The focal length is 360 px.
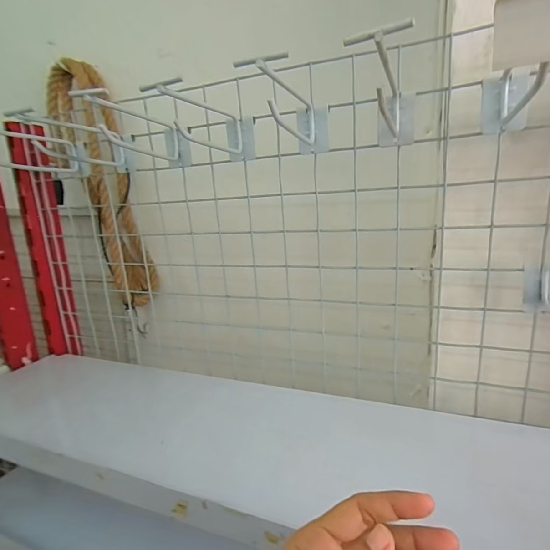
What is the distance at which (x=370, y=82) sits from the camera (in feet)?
1.418

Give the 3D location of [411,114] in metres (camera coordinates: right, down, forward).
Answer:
(0.153, -0.179, 0.406)

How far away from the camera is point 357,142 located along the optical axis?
0.441 metres

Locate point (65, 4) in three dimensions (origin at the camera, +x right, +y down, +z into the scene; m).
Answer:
(-0.441, -0.569, 0.762)

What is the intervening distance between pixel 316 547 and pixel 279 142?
42.7cm

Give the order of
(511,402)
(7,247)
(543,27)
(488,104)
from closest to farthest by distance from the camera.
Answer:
1. (543,27)
2. (488,104)
3. (511,402)
4. (7,247)

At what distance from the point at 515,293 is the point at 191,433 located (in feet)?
2.457

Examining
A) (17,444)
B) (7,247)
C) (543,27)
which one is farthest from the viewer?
(7,247)

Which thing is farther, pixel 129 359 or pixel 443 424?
pixel 129 359

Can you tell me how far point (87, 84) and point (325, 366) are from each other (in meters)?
0.786

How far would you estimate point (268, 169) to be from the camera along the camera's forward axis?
0.492 metres

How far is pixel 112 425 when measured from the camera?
2.579ft

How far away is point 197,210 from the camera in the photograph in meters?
0.555

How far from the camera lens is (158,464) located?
84.0cm

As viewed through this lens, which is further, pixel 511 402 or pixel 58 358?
pixel 58 358

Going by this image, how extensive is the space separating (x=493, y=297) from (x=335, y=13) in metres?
0.541

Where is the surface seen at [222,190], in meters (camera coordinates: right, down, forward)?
(-0.076, -0.124, 0.529)

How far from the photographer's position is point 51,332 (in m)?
0.726

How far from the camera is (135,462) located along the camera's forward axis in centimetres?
81.4

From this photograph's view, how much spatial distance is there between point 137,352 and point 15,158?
54.5 cm

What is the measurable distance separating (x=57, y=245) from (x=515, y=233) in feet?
2.520

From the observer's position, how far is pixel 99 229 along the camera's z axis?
0.819 meters

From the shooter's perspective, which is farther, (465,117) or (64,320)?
(64,320)
